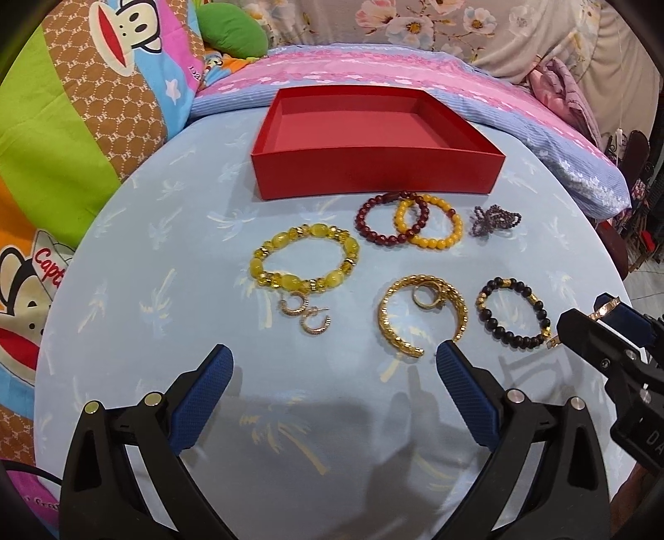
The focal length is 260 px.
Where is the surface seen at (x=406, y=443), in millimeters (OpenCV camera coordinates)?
(40, 93, 110)

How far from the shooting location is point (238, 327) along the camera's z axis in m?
0.153

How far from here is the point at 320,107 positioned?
35.3 centimetres

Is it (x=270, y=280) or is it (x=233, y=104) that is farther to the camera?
(x=233, y=104)

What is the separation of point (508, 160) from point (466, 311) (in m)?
0.290

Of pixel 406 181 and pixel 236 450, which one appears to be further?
pixel 406 181

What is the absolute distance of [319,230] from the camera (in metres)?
0.196

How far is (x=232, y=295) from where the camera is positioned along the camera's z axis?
0.168 meters

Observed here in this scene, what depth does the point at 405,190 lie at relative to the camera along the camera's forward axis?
222mm

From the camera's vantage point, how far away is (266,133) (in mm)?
241

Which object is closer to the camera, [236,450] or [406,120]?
[236,450]

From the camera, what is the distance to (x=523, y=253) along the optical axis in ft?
0.609

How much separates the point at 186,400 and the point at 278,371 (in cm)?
7.4

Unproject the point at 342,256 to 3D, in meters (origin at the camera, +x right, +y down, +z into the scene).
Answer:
(0.008, -0.010, 0.187)

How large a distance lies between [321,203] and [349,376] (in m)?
0.147

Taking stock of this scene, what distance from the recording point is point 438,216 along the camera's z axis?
0.690 feet

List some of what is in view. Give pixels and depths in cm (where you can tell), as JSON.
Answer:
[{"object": "red box", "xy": [373, 137], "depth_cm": 29.9}, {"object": "gold cuff", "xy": [419, 320], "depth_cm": 15.5}, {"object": "dark red bracelet", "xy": [385, 219]}, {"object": "chunky yellow bracelet", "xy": [305, 258]}]

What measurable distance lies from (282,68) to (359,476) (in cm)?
76.0
